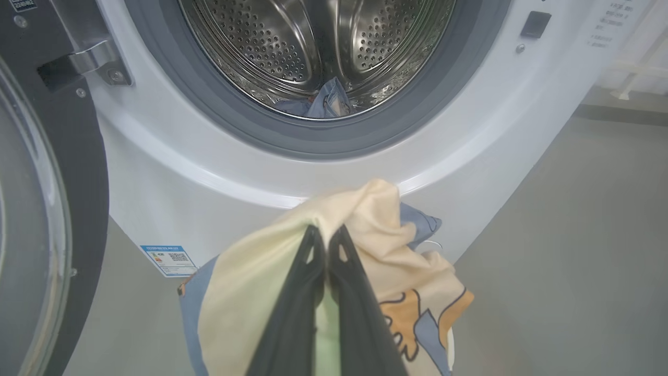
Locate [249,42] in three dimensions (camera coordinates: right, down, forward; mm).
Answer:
(-152, -252, 447)

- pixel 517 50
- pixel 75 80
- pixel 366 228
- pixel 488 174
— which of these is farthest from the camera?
pixel 488 174

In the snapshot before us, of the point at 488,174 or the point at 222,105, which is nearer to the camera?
the point at 222,105

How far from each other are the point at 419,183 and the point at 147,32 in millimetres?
328

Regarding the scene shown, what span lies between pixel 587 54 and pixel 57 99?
44.6 cm

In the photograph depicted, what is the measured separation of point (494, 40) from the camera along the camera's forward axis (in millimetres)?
232

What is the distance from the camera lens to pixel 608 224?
0.638 metres

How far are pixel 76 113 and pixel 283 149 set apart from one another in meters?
0.184

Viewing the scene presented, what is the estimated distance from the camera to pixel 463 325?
0.442 meters

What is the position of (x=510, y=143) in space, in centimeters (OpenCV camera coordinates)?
(20.9, -4.8, 29.9)

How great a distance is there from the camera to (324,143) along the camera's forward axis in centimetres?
30.7

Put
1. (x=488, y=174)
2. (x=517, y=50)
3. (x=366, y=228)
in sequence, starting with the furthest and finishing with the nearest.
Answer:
(x=488, y=174) > (x=517, y=50) > (x=366, y=228)

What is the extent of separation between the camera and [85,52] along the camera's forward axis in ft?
0.607

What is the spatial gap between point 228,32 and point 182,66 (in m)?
0.243

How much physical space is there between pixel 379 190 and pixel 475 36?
0.698ft

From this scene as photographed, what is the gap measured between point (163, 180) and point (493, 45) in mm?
382

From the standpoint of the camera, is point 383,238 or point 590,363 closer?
point 383,238

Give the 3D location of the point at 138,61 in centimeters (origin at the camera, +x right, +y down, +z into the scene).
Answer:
(-17.6, -11.0, 21.9)

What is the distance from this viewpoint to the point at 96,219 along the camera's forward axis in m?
0.206

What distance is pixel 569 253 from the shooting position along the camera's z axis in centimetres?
56.6

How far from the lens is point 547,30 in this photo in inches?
8.89

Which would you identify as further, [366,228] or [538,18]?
[538,18]

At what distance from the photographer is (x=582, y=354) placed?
1.356 ft
